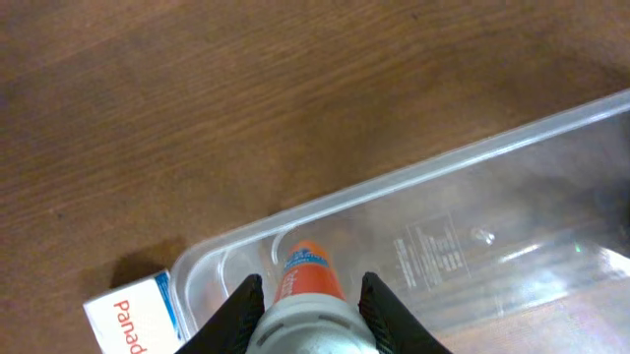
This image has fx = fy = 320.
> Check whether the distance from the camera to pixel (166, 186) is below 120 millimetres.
no
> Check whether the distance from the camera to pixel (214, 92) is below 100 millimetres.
no
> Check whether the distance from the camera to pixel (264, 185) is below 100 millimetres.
no
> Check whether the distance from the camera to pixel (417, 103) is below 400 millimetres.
yes
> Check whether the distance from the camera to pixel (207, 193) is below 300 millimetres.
yes
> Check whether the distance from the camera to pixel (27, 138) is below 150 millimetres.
no
